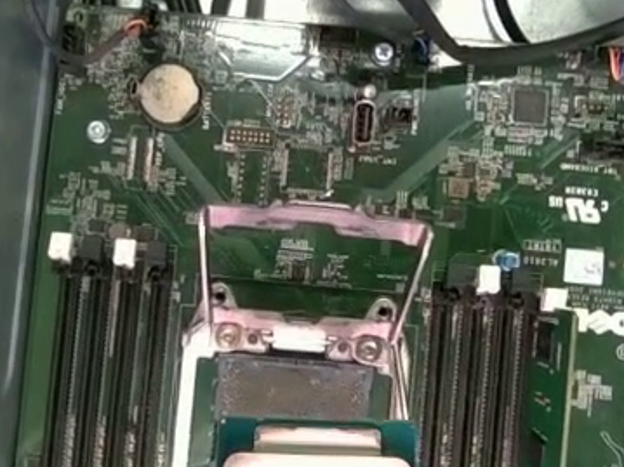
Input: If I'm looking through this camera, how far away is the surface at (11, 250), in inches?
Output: About 8 in.
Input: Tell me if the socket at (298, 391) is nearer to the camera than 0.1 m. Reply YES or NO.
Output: NO.
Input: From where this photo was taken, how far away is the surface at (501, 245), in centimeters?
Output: About 24 cm.
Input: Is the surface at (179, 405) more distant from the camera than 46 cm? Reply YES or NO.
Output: NO.
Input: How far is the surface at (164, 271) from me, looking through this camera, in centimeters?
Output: About 22 cm.
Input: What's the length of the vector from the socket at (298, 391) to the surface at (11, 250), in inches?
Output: About 4 in.
